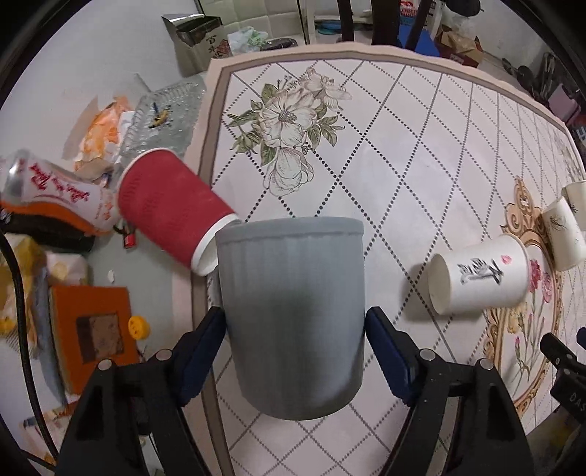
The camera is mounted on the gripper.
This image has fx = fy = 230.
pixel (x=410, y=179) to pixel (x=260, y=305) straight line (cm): 19.6
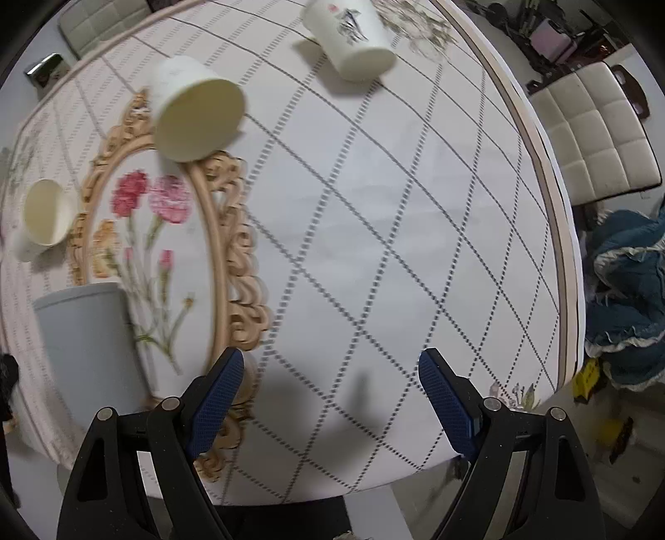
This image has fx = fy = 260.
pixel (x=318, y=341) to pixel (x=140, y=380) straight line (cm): 15.7
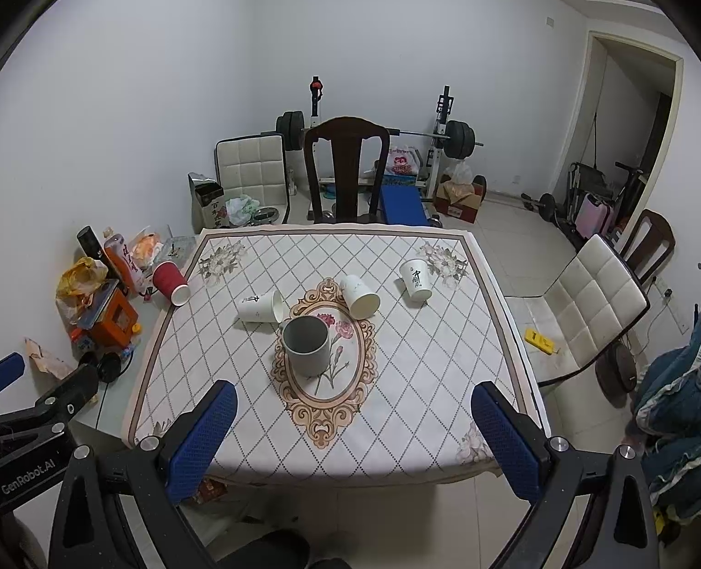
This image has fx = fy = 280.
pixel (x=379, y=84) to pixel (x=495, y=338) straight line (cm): 213.6
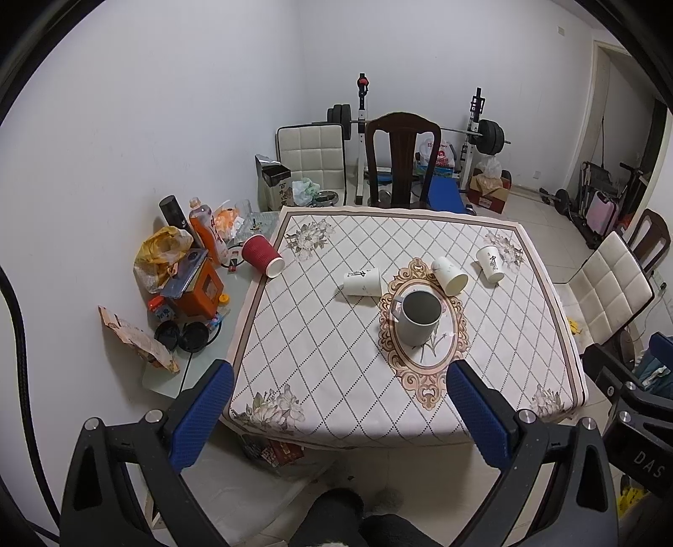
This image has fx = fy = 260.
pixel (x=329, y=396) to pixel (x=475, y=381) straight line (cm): 43.6
